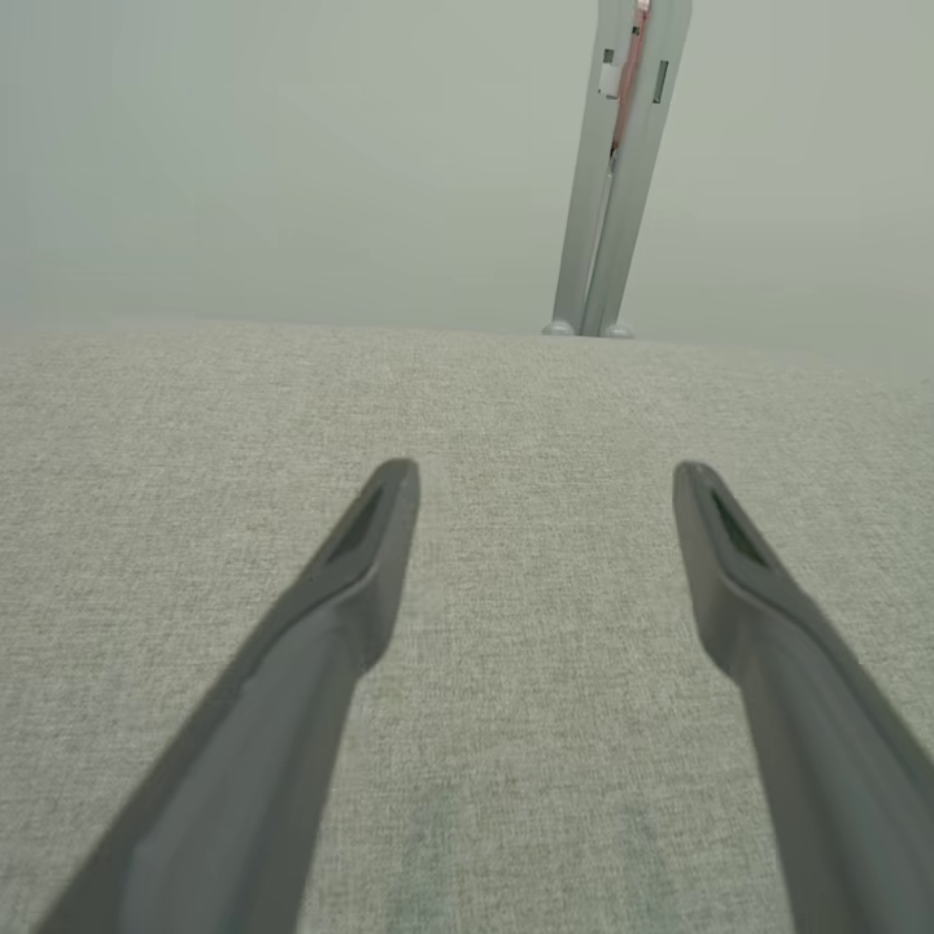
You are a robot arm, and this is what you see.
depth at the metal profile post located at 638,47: 0.56 m
